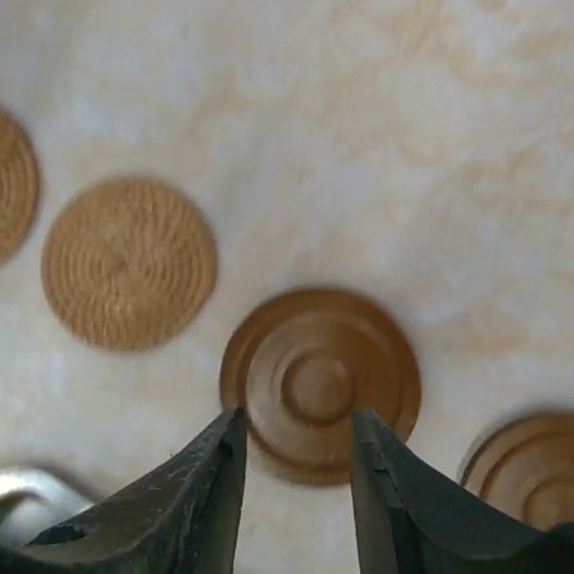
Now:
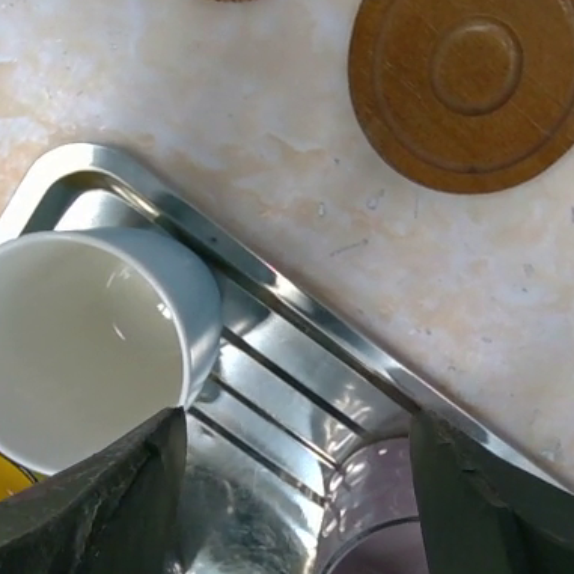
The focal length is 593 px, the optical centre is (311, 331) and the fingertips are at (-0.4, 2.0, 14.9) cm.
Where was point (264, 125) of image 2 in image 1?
[161, 439]
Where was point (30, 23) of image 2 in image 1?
out of view
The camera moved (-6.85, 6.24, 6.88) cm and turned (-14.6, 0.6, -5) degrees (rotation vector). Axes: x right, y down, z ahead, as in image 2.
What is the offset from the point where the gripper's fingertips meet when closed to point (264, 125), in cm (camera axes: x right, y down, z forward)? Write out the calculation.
Match in image 1: (161, 439)
Lens distortion: small
With the camera's turn undone = (161, 439) rotated by (14.6, -0.6, 5) degrees = (154, 273)
Disparity in y = 273 - 125 = 148 px
Pixels from centre = 273 - 331 = -58 px
Depth = (focal length × move down - pixels from centre × move ahead) / disparity = (593 × 6.24 - (-58) × 6.88) / 148 = (3700.32 - (-399.04)) / 148 = 4099.36 / 148 = 27.7 cm
Right of the camera = (x - centre x) × depth / focal length = (264 - 311) × 27.7 / 593 = -2.2 cm
Down from the camera = (y - centre y) × depth / focal length = (125 - 331) × 27.7 / 593 = -9.6 cm
From the fingertips = (right, down, depth) - fingertips = (-2.2, -9.6, 27.7) - (-0.4, 2.0, 14.9) = (-1.8, -11.6, 12.8) cm
Between the fingers? no
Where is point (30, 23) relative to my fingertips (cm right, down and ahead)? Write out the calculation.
Match in image 1: out of view, so can't triangulate
Depth ≈ 26.4 cm
Right of the camera ≈ -12.7 cm
Down from the camera ≈ -13.9 cm
From the fingertips = (right, down, depth) - fingertips = (-12.7, -13.9, 26.4) - (-0.4, 2.0, 14.9) = (-12.3, -15.9, 11.5) cm
Between the fingers? no
